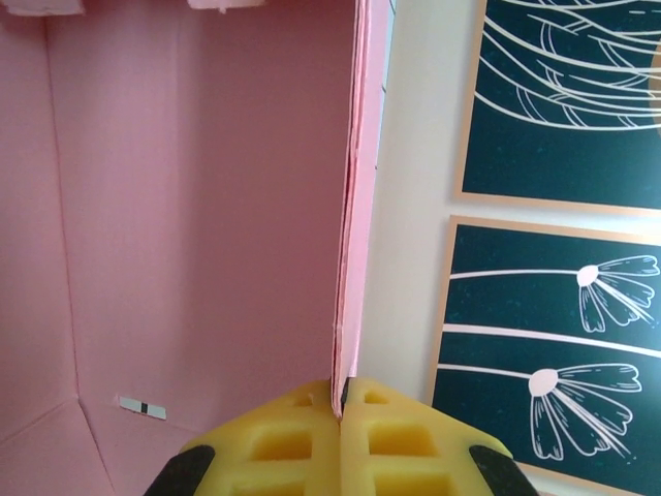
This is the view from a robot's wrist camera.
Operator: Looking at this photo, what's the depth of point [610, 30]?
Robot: 0.490m
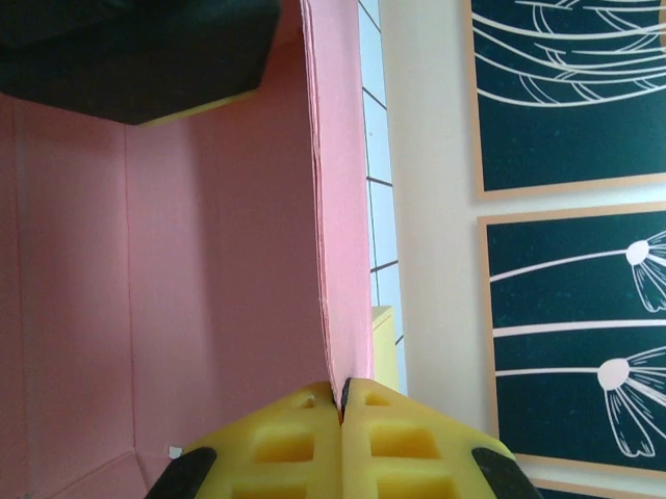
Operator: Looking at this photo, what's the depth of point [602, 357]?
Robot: 0.499m
